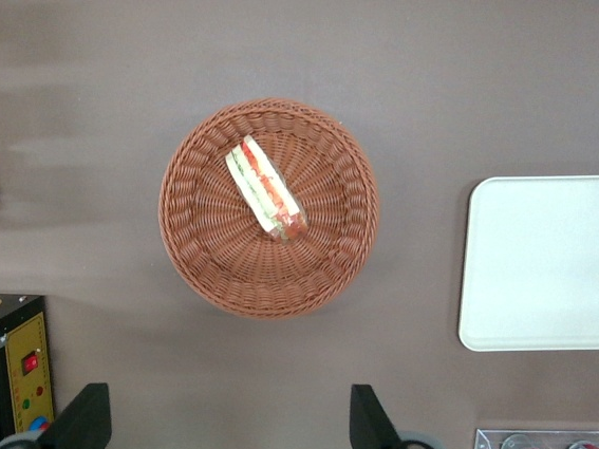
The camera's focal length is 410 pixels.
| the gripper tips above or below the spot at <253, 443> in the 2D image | above |
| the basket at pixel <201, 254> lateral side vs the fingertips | left |
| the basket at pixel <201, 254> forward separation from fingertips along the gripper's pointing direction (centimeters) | 43.3 |
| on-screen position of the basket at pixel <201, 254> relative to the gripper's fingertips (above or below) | above |
